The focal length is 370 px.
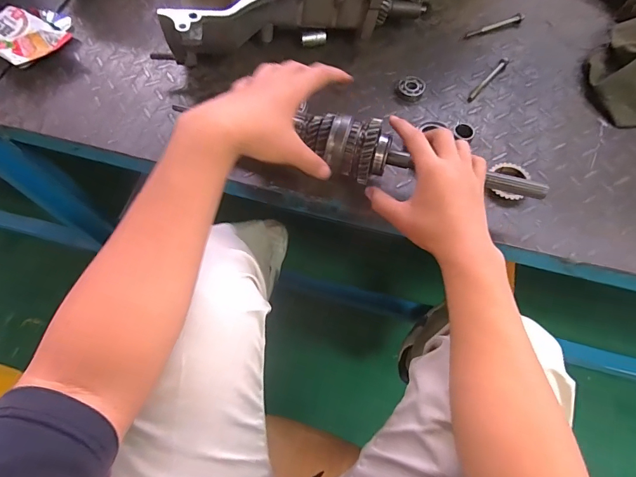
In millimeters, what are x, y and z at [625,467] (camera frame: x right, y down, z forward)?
(729, 544, 884)

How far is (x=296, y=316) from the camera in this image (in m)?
1.020

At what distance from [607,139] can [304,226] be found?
667 millimetres

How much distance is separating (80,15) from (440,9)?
603mm

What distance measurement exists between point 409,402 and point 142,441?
271mm

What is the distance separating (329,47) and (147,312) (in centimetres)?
49.6

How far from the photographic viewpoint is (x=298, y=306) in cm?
102.2

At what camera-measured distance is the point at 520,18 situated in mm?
615

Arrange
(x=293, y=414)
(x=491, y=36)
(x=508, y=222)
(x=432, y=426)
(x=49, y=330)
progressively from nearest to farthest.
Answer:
(x=49, y=330) → (x=432, y=426) → (x=508, y=222) → (x=491, y=36) → (x=293, y=414)

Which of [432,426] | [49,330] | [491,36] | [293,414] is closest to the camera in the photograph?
[49,330]

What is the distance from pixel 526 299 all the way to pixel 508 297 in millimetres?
1012

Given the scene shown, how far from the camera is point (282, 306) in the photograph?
103.3 centimetres

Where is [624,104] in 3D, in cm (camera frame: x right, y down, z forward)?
(43.0, -18.7, 52.2)

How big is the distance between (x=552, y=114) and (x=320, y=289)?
0.657m

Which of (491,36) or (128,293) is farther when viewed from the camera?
(491,36)

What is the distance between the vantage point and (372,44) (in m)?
0.604

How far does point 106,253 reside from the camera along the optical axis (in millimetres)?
299

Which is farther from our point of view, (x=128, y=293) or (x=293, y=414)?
(x=293, y=414)

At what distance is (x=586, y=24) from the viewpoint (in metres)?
0.605

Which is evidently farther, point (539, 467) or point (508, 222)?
point (508, 222)

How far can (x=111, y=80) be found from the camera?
1.828 feet

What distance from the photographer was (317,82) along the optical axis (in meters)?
0.383

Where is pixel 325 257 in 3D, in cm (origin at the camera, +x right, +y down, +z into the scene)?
(2.0, 5.2, 100.5)
